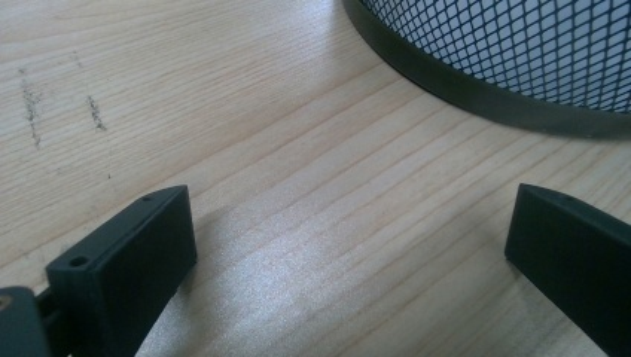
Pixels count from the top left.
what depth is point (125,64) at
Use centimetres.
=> about 16.3 cm
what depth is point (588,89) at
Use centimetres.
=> about 13.1 cm
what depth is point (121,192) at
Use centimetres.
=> about 13.2 cm
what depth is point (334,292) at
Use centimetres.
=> about 11.9 cm
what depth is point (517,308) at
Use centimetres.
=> about 11.8 cm
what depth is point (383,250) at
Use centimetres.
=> about 12.6 cm
